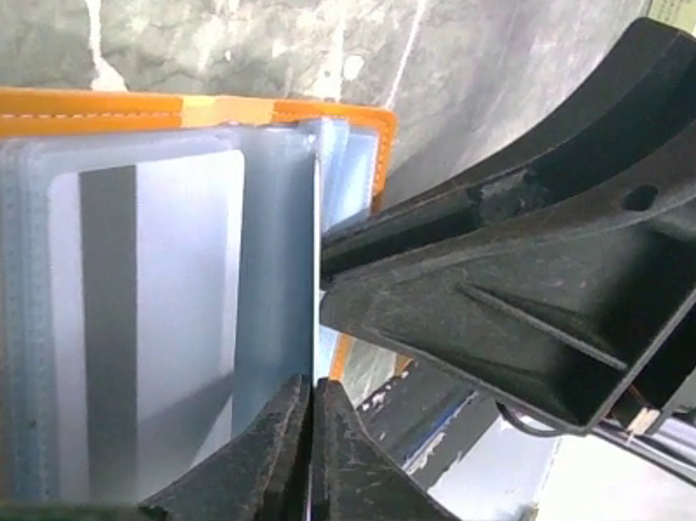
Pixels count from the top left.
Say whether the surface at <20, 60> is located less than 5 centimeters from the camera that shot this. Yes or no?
no
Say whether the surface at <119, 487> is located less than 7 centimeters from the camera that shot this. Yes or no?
no
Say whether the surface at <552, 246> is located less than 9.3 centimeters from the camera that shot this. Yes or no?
no
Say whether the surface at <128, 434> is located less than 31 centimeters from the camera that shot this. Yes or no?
yes
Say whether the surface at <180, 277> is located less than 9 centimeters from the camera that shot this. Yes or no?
no
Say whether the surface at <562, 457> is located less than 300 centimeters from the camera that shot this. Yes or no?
yes
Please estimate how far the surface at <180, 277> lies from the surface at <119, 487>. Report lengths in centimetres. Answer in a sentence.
Taking depth into account, the surface at <180, 277> and the surface at <119, 487> are 4.5 centimeters apart.
